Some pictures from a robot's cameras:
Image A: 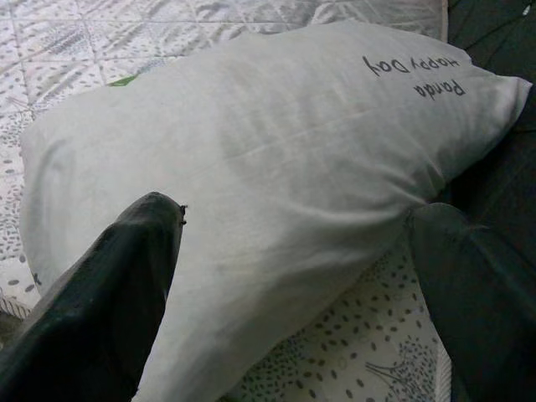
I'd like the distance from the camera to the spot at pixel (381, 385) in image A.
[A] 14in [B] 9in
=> A
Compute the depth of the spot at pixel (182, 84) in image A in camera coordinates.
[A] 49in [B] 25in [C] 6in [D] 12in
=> D
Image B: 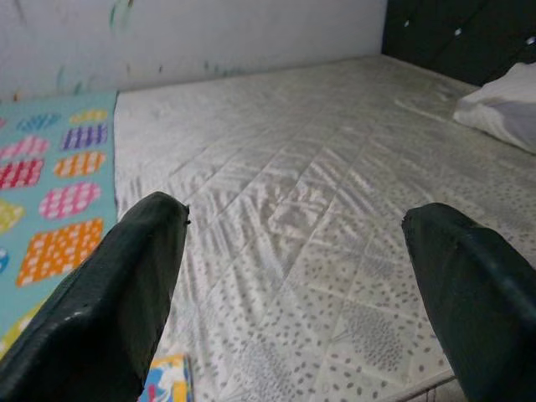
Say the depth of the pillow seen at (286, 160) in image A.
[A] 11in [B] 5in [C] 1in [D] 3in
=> A
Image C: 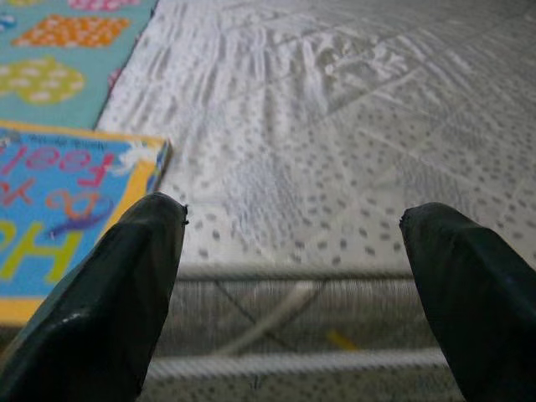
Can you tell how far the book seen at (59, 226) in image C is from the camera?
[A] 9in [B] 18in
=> A
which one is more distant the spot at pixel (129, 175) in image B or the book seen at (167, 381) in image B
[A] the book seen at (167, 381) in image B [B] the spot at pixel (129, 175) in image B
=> B
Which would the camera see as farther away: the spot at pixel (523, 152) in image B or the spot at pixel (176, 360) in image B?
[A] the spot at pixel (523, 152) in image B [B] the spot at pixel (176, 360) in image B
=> A
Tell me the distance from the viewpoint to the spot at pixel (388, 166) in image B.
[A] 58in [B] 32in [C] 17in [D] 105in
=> B
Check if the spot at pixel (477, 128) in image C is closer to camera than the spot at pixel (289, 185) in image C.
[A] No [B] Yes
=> A
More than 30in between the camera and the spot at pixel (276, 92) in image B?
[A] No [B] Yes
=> B
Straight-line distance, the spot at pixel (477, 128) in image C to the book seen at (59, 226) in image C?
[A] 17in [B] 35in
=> A
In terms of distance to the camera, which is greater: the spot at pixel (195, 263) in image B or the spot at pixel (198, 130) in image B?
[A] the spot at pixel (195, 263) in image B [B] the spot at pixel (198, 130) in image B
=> B
